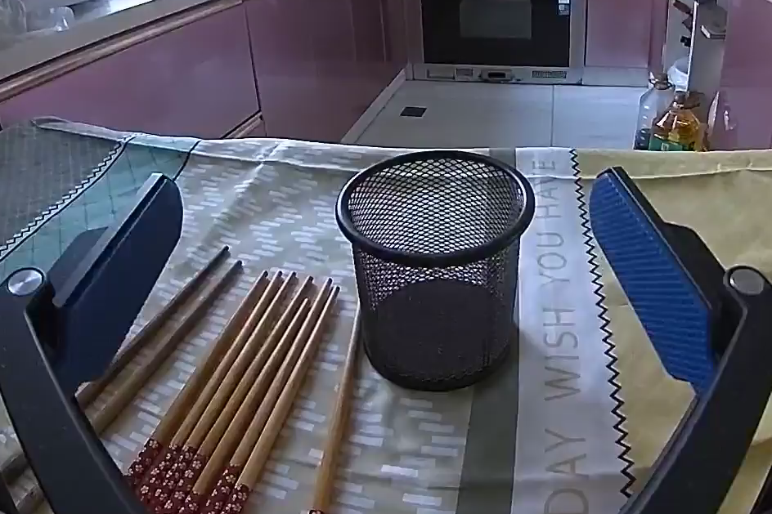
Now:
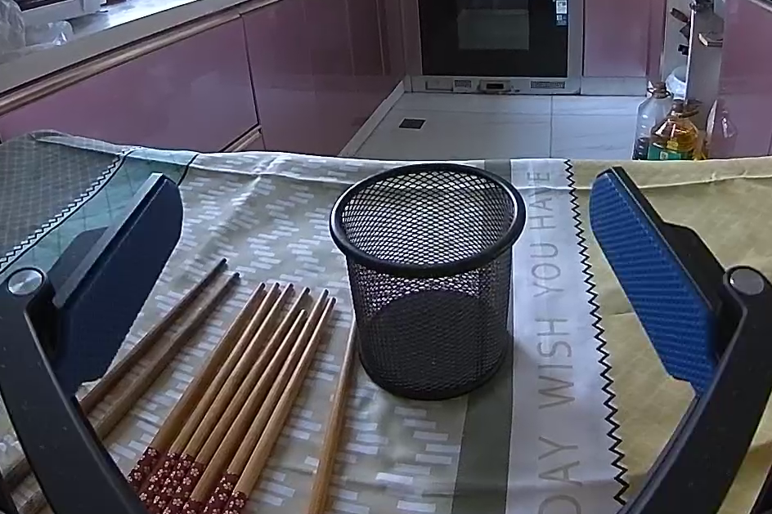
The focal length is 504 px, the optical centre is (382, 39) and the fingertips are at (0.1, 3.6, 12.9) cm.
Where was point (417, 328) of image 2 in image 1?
[423, 317]
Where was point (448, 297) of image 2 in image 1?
[454, 286]
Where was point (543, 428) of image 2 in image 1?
[549, 420]
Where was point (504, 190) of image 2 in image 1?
[511, 178]
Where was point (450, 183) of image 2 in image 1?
[457, 171]
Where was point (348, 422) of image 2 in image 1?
[353, 413]
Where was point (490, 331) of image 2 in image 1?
[496, 321]
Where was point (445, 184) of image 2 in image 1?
[452, 171]
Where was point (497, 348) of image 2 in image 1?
[503, 339]
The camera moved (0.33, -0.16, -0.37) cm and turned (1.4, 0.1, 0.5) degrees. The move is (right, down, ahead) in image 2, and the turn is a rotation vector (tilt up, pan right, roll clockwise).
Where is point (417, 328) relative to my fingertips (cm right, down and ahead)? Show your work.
Match in image 1: (423, 317)
Lens distortion: too large to triangulate
Depth ≈ 19.3 cm
Right of the camera ≈ 1.5 cm
Down from the camera ≈ 12.6 cm
Offset = (right, down, depth) - fingertips = (1.5, 12.6, 19.3) - (0.1, 3.6, 12.9) = (1.4, 9.0, 6.4) cm
If I closed now, would that point be between the fingertips? no
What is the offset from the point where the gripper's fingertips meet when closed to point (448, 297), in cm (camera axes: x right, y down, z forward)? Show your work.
Match in image 1: (454, 286)
Lens distortion: too large to triangulate
Depth ≈ 18.6 cm
Right of the camera ≈ 2.7 cm
Down from the camera ≈ 10.6 cm
Offset = (right, down, depth) - fingertips = (2.7, 10.6, 18.6) - (0.1, 3.6, 12.9) = (2.6, 7.0, 5.7) cm
If I closed now, would that point be between the fingertips? no
